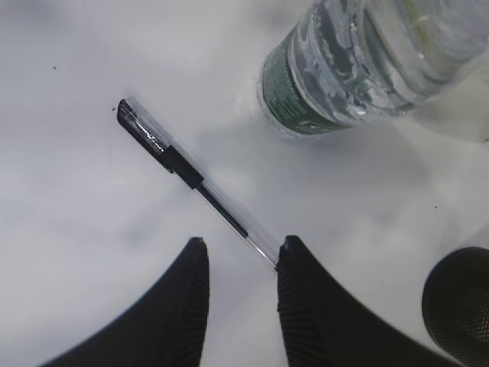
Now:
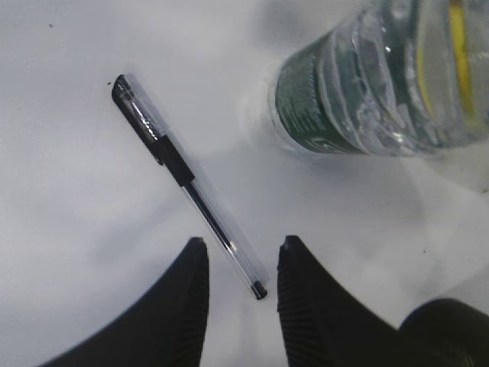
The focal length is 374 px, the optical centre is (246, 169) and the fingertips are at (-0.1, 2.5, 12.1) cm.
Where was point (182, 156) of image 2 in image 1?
[190, 162]
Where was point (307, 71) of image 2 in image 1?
[281, 64]
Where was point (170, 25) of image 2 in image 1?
[159, 46]
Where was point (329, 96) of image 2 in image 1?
[303, 82]
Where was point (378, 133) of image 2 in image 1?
[351, 106]
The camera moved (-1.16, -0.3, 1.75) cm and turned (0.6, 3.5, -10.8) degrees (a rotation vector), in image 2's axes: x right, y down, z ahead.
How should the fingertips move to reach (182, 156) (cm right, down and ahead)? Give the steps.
Same point in image 1: (190, 162)
Lens distortion: small
Corrected for the turn = (190, 162) rotated by (-0.6, -3.5, 10.8) degrees = (169, 153)
Parallax in x = 169 - 182 = -13 px
Pixels from centre = 169 - 246 = -77 px
Depth = (focal length × move right - pixels from centre × move ahead) / parallax = (374 × (-1.16) - (-77) × 1.75) / (-13) = (-433.84 - (-134.75)) / (-13) = -299.09 / (-13) = 23.0 cm
Right of the camera = (x - centre x) × depth / focal length = (182 - 246) × 23.0 / 374 = -3.9 cm
Down from the camera = (y - centre y) × depth / focal length = (156 - 169) × 23.0 / 374 = -0.8 cm
From the fingertips = (right, down, depth) - fingertips = (-3.9, -0.8, 23.0) - (-0.1, 2.5, 12.1) = (-3.8, -3.3, 10.9) cm
Between the fingers? no
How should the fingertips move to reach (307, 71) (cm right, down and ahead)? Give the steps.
Same point in image 1: (281, 64)
Lens distortion: small
Corrected for the turn = (281, 64) rotated by (-0.6, -3.5, 10.8) degrees = (277, 75)
Parallax in x = 277 - 307 = -30 px
Pixels from centre = 277 - 246 = 31 px
Depth = (focal length × move right - pixels from centre × move ahead) / parallax = (374 × (-1.16) - 31 × 1.75) / (-30) = (-433.84 - 54.25) / (-30) = -488.09 / (-30) = 16.3 cm
Right of the camera = (x - centre x) × depth / focal length = (307 - 246) × 16.3 / 374 = 2.7 cm
Down from the camera = (y - centre y) × depth / focal length = (71 - 169) × 16.3 / 374 = -4.3 cm
From the fingertips = (right, down, depth) - fingertips = (2.7, -4.3, 16.3) - (-0.1, 2.5, 12.1) = (2.8, -6.8, 4.2) cm
Between the fingers? no
